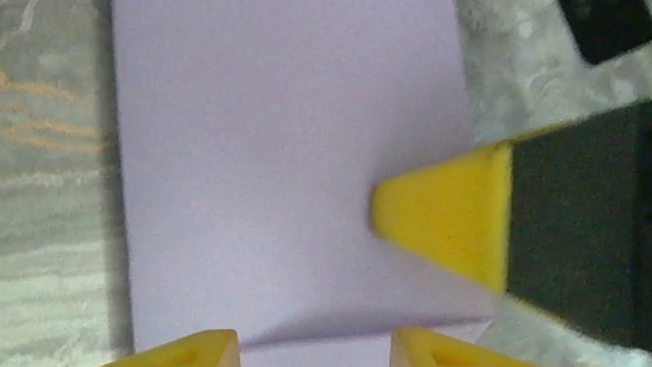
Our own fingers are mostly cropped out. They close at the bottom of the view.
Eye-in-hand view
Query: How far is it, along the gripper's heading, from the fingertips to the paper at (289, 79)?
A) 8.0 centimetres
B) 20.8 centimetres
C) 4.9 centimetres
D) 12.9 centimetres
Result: A
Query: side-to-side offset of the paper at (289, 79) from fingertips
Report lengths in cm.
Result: Left 0.6 centimetres.
